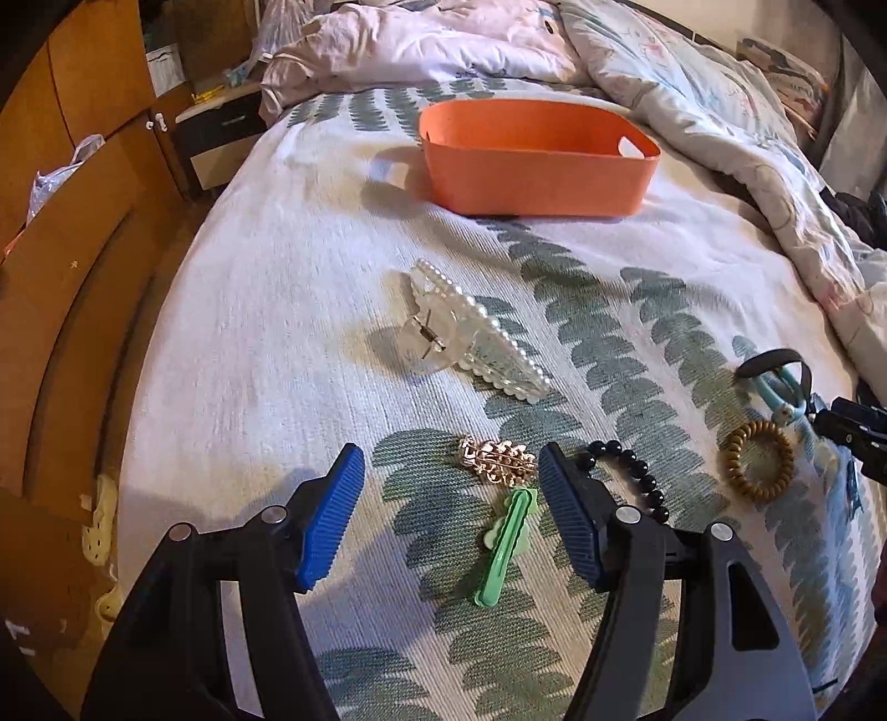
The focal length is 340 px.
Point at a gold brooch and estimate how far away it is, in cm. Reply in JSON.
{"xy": [497, 461], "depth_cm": 15.3}
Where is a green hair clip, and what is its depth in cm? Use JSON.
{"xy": [502, 555], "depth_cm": 12.9}
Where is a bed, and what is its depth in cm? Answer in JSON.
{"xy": [277, 288], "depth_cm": 20.4}
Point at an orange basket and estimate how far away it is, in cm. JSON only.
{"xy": [532, 166], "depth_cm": 20.8}
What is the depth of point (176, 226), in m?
0.948
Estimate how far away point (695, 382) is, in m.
0.176
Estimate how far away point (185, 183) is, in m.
0.960
